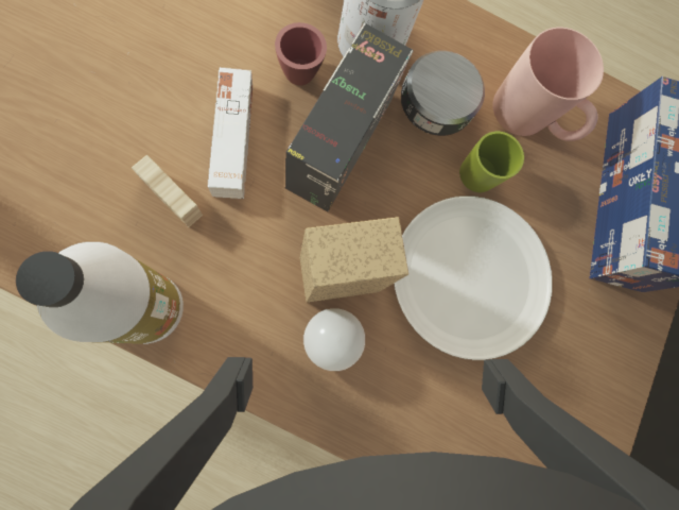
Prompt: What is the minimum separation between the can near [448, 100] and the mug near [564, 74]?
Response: approx. 20 millimetres

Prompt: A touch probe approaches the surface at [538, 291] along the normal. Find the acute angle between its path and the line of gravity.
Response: approx. 22°

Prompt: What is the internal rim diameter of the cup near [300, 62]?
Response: approx. 41 millimetres

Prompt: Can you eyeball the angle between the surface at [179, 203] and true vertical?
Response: approx. 90°

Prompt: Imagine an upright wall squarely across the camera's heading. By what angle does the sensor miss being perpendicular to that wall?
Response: approx. 13°

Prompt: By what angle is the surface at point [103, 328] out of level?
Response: approx. 63°

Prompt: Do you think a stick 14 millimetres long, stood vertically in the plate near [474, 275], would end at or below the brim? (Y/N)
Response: N

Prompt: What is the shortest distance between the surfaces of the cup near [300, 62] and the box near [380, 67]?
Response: approx. 26 millimetres

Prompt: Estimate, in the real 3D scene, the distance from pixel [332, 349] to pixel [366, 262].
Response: approx. 94 millimetres

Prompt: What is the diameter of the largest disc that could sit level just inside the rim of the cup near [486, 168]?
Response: approx. 45 millimetres

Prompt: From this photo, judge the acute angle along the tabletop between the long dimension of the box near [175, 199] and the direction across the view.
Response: approx. 45°

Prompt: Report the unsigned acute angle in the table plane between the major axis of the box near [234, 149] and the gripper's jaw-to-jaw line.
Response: approx. 88°

